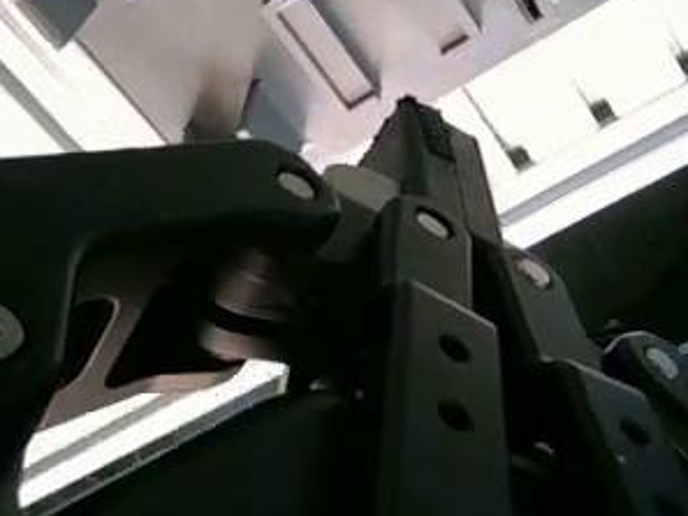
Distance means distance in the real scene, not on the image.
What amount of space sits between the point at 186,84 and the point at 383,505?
32.3 centimetres

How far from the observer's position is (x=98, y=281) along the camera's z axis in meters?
0.096

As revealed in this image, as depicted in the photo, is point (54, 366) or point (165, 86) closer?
point (54, 366)

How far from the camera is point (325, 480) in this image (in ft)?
0.270

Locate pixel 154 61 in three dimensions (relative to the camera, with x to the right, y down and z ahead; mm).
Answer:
(-77, -80, 370)

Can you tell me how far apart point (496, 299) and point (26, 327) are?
0.064 metres

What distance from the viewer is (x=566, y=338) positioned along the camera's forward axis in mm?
118

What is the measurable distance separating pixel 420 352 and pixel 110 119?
12.84 inches

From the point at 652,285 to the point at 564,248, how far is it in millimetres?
161

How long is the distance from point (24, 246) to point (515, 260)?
2.78 inches

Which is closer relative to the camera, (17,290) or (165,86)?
(17,290)

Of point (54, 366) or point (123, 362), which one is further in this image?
point (123, 362)

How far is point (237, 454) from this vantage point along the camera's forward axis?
0.081m

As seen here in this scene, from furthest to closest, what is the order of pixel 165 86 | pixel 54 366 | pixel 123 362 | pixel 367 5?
pixel 165 86 > pixel 367 5 > pixel 123 362 > pixel 54 366

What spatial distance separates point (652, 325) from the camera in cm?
136.1

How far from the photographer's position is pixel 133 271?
9.9 centimetres

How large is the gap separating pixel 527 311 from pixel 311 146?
0.280m

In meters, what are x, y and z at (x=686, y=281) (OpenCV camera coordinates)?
(0.518, 0.035, 1.378)

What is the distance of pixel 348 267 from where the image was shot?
0.380 feet

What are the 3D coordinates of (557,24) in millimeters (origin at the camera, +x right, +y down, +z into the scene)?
(83, -92, 354)

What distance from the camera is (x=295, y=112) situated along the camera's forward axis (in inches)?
15.00

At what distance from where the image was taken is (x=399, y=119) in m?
0.162

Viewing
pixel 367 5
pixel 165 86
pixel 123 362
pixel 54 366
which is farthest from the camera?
pixel 165 86
